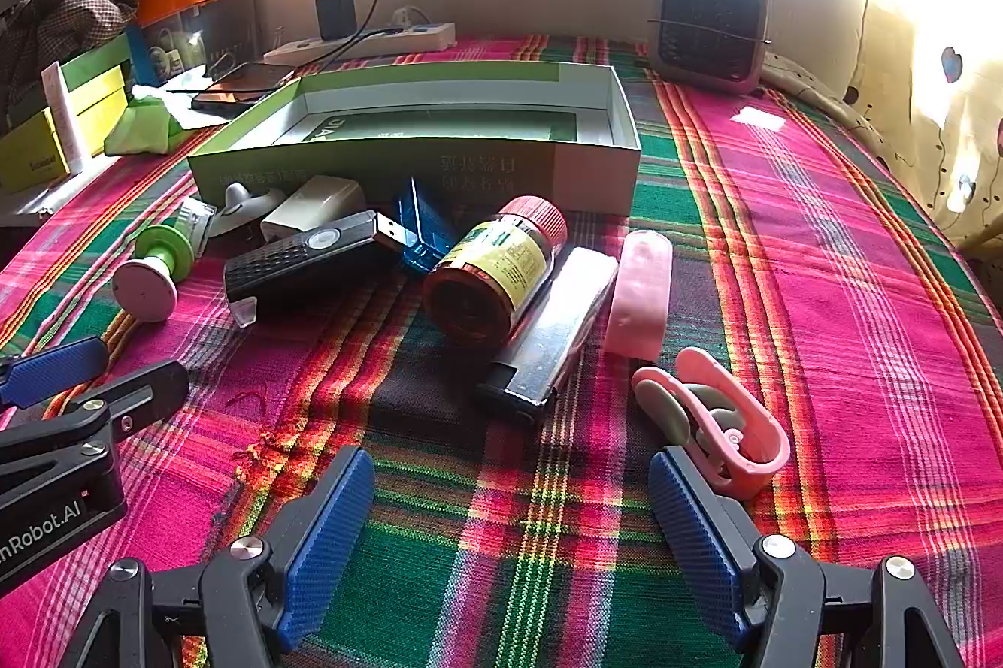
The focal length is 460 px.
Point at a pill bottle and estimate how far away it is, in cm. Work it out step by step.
Location: (479, 290)
Edges: (463, 238), (532, 299)
Span in pixels = sqrt((532 - 463)^2 + (299 - 238)^2) = 92 px
Actual span ≈ 2.9 cm
Distance from the camera = focal length * actual span / span in pixels = 460 * 2.9 / 92 = 14.5 cm
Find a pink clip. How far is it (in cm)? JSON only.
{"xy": [763, 453], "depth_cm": 11.1}
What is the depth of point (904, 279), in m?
0.183
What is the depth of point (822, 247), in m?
0.198
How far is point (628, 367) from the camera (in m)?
0.148
